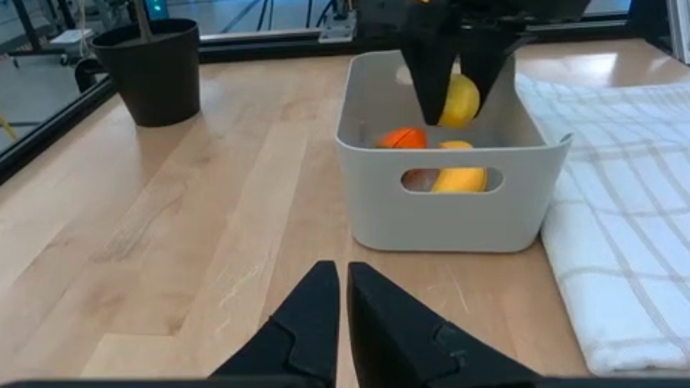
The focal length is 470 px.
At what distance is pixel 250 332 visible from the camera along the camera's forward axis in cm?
26.9

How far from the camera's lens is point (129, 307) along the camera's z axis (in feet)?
0.947

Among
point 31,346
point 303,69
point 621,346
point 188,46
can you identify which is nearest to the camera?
point 621,346

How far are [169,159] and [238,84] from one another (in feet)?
0.712

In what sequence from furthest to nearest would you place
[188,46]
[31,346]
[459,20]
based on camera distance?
[188,46] → [459,20] → [31,346]

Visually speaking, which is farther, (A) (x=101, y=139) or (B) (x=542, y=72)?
(B) (x=542, y=72)

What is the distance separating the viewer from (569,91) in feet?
1.666

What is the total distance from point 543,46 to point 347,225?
0.492 metres

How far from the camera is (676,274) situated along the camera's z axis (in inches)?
11.01

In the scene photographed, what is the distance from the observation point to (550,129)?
0.419m

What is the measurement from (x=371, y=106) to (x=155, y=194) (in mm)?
220

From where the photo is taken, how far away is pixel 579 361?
0.246 metres

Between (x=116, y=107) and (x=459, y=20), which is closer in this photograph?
(x=459, y=20)

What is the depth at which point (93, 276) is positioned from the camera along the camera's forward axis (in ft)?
1.037

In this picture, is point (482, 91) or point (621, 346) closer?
point (621, 346)

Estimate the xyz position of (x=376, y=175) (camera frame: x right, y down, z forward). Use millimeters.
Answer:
(18, -11, 288)

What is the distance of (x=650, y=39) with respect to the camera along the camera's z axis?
2.195 feet

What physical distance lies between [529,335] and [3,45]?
194.78 inches

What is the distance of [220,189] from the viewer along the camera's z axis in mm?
408

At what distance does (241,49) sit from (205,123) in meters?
0.244

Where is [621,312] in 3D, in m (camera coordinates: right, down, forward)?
(0.143, 0.062, 0.254)

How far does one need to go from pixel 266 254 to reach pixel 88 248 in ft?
0.467

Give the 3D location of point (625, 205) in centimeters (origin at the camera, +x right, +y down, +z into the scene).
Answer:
(19.0, 0.8, 33.4)
